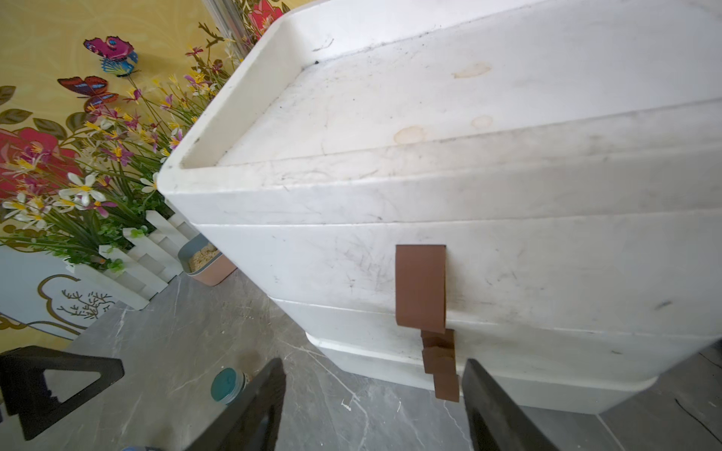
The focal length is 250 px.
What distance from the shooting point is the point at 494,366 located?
0.568 ft

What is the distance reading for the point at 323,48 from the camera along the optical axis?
0.741ft

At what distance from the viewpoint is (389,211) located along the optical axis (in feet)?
0.30

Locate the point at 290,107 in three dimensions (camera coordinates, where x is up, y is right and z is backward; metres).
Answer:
(0.078, -0.054, -0.178)

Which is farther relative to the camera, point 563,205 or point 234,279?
point 234,279

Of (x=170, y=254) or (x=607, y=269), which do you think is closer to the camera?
(x=607, y=269)

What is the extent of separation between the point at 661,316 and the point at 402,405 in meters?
0.22

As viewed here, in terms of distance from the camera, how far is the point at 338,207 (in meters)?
0.10

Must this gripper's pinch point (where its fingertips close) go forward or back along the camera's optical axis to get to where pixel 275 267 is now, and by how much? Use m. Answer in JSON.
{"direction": "forward", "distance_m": 0.046}

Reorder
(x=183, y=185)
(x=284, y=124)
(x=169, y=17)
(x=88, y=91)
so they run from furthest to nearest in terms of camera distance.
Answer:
1. (x=169, y=17)
2. (x=88, y=91)
3. (x=284, y=124)
4. (x=183, y=185)

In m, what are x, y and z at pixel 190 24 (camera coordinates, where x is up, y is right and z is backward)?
(0.369, -0.348, -0.496)

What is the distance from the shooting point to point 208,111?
15.3 centimetres

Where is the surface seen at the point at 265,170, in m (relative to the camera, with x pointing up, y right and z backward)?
(0.021, -0.042, -0.103)

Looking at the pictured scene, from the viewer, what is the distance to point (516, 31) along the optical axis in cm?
14.9

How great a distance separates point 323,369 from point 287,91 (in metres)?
0.27

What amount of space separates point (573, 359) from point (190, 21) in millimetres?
732

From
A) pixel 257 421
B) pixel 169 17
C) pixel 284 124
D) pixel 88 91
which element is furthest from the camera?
pixel 169 17

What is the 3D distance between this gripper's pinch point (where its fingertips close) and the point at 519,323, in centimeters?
8.2

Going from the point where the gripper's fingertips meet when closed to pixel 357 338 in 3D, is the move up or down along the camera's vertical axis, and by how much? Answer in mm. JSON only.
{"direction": "down", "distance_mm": 30}

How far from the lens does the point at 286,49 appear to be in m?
0.21

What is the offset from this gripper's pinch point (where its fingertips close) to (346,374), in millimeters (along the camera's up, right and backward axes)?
(-103, -25, -187)

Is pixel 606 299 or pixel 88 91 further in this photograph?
pixel 88 91

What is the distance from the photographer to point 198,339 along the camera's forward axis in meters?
0.36

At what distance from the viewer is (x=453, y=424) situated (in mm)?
234

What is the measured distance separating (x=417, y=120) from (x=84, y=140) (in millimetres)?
533

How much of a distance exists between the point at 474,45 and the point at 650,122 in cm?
12.2

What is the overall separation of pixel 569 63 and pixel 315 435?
331 mm
